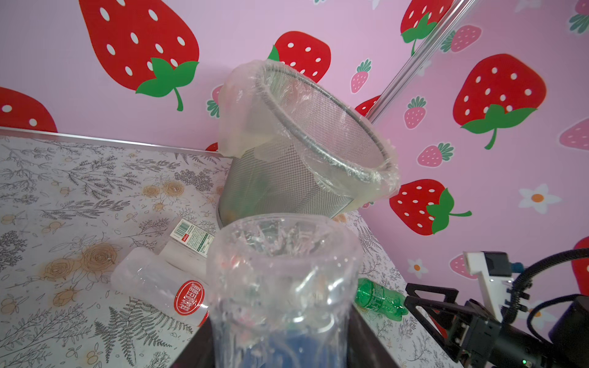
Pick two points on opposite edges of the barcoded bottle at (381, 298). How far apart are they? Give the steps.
Real span ≈ 5.4 cm
Edges: (376, 311), (386, 289)
Span in the image = √((386 − 376)² + (311 − 289)²) = 24 px
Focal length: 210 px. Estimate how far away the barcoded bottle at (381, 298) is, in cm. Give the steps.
Depth = focal length × real span ÷ span in the image = 210 × 5.4 ÷ 24 = 47.2 cm
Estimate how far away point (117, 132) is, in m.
0.456
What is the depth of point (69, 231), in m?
0.311
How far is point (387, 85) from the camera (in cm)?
72.7
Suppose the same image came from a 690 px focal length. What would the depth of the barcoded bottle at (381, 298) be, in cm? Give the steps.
Depth = focal length × real span ÷ span in the image = 690 × 5.4 ÷ 24 = 155.3 cm
